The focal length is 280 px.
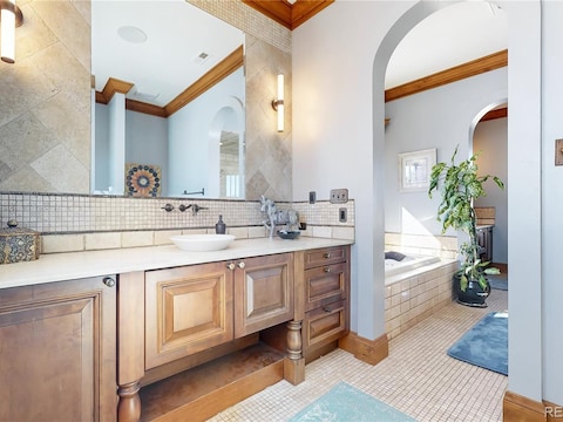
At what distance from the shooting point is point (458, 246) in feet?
12.1

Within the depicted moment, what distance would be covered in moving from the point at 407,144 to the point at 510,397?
334cm

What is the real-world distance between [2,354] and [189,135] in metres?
1.53

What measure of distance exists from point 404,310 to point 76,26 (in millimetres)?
3070

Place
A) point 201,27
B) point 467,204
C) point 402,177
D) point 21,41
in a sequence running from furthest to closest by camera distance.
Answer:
1. point 402,177
2. point 467,204
3. point 201,27
4. point 21,41

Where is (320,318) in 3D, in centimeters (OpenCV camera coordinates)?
(24, 71, 190)

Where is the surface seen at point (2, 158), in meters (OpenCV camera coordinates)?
(-1.35, -0.25, 1.18)

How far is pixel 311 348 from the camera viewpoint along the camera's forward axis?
6.05ft

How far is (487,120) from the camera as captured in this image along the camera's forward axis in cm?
569

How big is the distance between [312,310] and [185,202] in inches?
43.0

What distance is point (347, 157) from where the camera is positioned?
2163mm

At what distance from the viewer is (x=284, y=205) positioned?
2475 mm

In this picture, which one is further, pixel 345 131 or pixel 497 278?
pixel 497 278

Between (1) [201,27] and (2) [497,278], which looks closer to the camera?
(1) [201,27]

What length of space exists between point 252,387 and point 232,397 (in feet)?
0.45

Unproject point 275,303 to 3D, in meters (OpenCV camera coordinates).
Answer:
(-0.05, 0.51, 1.57)

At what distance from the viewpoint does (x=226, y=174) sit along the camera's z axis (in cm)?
212

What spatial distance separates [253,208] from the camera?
7.42 ft

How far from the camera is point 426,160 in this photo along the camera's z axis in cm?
404

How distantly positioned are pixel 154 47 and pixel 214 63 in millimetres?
455

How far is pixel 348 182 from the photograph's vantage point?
2160mm

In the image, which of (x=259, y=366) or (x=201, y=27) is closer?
(x=259, y=366)

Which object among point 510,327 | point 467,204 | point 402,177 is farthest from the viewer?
point 402,177
